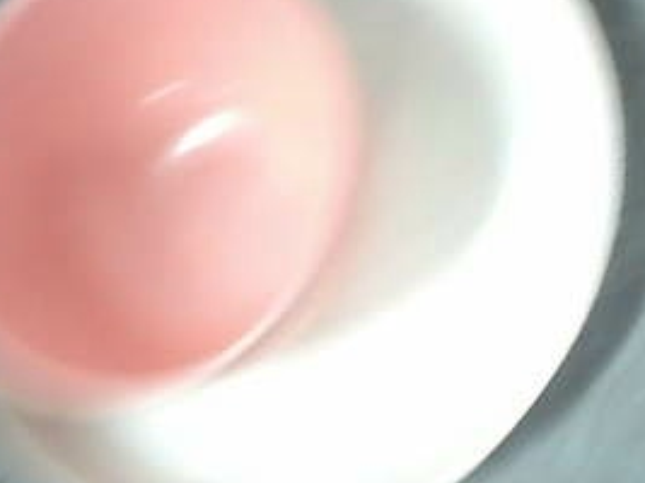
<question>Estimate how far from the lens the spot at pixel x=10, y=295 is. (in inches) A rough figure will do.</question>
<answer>12</answer>
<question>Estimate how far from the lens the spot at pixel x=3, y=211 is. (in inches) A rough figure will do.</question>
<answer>12</answer>
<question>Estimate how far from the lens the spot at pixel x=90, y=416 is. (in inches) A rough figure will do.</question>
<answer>13</answer>
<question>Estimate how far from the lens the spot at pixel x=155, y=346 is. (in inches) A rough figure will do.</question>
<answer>12</answer>
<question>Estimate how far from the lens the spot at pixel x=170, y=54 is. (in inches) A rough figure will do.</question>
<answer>13</answer>
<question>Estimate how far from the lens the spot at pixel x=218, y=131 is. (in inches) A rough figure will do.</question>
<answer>13</answer>
